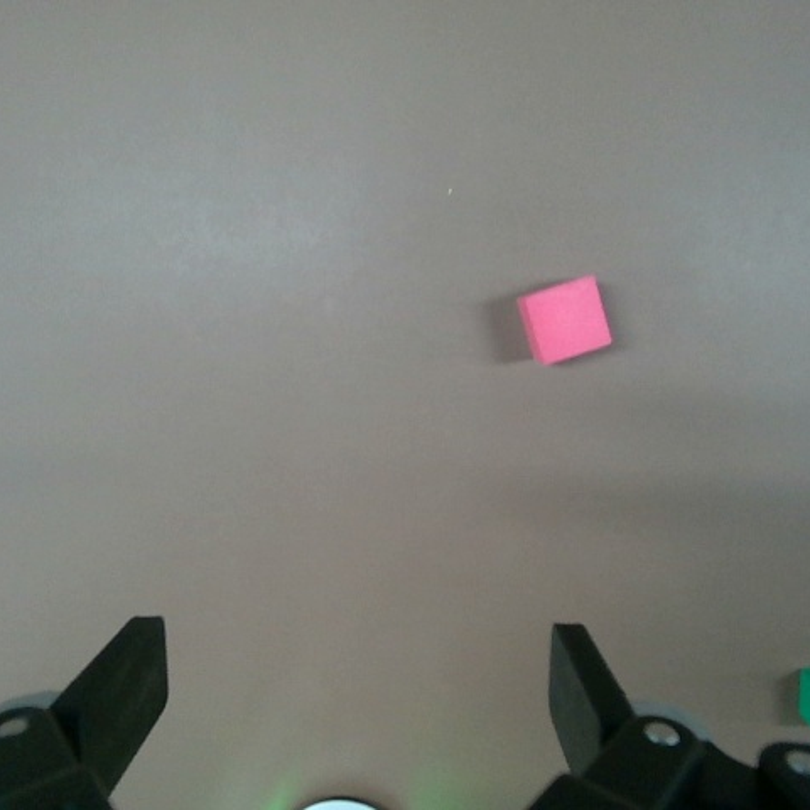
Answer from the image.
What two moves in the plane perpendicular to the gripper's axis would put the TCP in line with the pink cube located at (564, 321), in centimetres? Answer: right 14.6 centimetres, up 10.4 centimetres
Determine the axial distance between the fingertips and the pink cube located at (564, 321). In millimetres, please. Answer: roughly 388 millimetres
